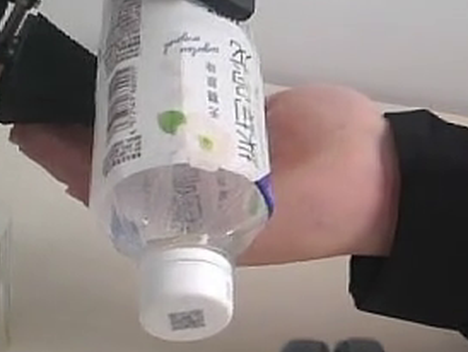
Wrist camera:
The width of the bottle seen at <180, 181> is 5.4 cm.
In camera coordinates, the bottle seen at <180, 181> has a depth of 24.9 cm.
